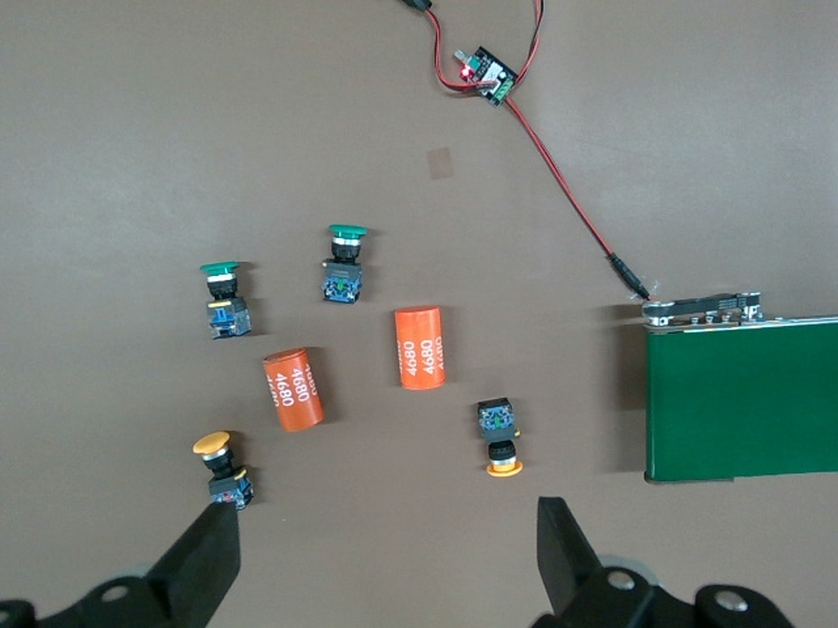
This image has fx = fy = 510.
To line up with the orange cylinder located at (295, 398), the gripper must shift left.
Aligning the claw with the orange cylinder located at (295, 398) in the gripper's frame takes 122 mm to the left and 50 mm down.
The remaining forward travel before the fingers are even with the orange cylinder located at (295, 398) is 354 mm.
